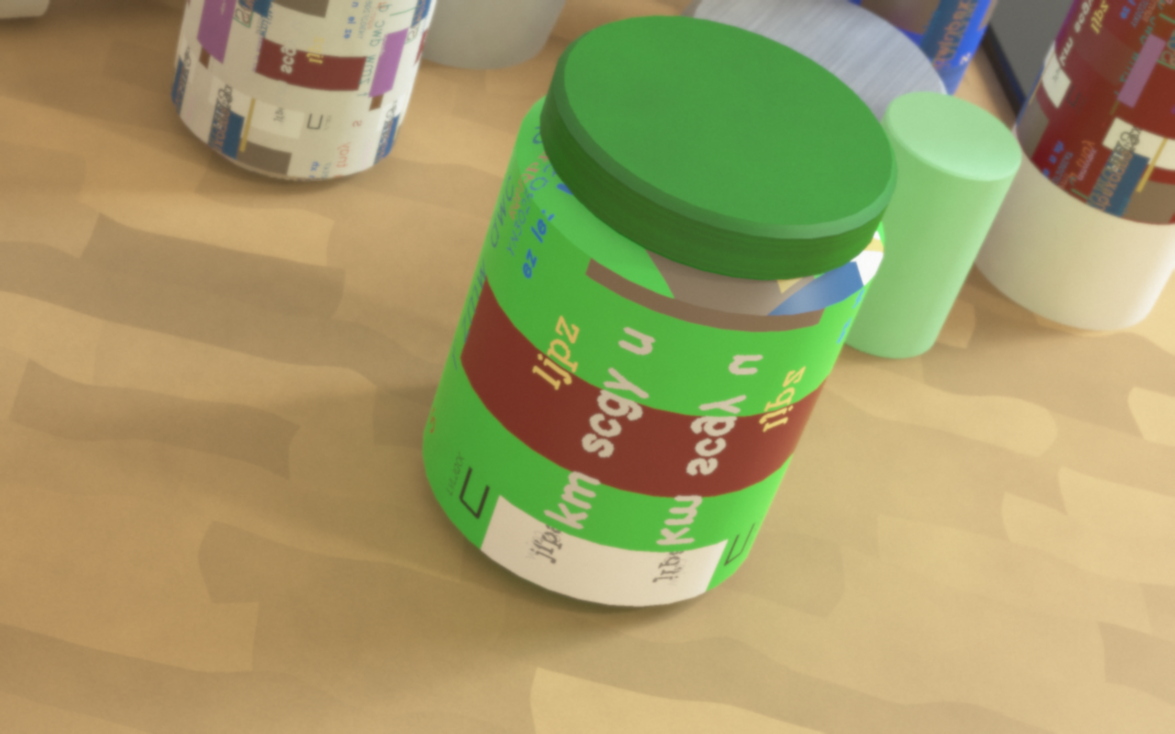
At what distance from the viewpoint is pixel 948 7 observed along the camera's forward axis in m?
0.745

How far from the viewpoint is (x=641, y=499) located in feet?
1.753

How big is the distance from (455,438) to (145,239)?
0.378 feet

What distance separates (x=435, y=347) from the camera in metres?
0.617

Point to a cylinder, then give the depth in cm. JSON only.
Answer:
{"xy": [932, 217], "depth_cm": 63.4}

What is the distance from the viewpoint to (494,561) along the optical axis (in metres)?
0.565

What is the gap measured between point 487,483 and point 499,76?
0.205 metres

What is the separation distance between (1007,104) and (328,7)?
269 mm

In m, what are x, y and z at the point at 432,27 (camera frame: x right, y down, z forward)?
(-0.045, -0.099, 0.706)

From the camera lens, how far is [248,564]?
54.3cm

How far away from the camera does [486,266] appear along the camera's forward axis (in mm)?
537

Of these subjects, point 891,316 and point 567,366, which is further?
point 891,316

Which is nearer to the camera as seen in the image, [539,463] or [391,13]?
[539,463]

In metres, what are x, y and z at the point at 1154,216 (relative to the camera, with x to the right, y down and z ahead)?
(0.159, -0.042, 0.677)

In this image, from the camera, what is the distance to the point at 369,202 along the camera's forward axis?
2.149 ft

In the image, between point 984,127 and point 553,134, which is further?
point 984,127

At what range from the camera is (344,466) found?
57.5 cm
